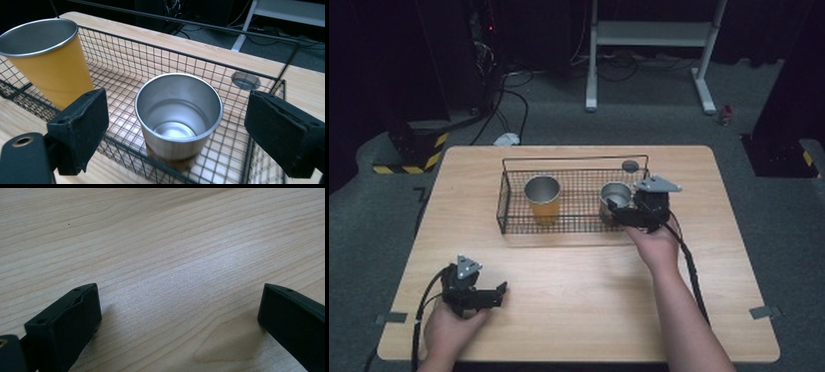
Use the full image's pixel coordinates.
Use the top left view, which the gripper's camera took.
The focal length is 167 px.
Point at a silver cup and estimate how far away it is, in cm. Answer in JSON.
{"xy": [178, 115], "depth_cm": 21.8}
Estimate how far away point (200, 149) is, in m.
0.150
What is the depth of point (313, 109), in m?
0.246
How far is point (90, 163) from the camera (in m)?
0.199
